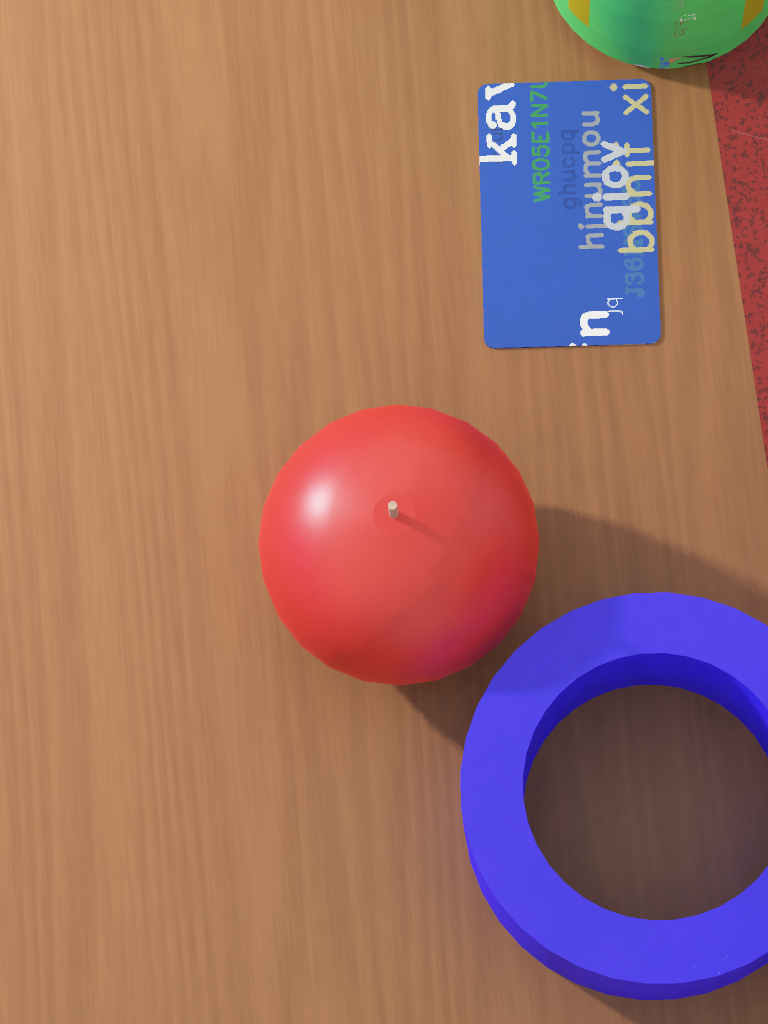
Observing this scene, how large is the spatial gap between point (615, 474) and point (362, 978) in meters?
0.170

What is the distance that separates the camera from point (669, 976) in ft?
3.004

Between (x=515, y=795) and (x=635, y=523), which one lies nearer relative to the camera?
(x=515, y=795)

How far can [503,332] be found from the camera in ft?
3.317

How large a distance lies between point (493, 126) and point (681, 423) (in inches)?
4.39

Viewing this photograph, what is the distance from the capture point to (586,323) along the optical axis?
1.011 m

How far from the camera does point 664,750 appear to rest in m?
0.979

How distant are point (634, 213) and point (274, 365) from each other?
0.121 metres

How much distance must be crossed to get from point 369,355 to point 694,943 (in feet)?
0.699

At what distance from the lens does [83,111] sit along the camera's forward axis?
103.5cm

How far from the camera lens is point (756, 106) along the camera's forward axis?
1.026 m

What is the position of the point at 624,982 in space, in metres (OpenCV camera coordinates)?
(0.067, 0.131, 0.922)

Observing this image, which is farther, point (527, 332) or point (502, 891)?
point (527, 332)

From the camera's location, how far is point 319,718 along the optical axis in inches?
38.81

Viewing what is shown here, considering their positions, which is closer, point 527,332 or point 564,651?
point 564,651

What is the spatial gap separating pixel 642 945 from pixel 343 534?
0.141m

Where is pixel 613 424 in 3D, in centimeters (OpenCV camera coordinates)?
(7.0, -2.7, 100.4)

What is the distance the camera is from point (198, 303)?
1019 mm

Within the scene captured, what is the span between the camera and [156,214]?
1.026 meters

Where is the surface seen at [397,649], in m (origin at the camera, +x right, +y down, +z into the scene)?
(0.004, 0.039, 0.931)

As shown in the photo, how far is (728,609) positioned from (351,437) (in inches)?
4.64
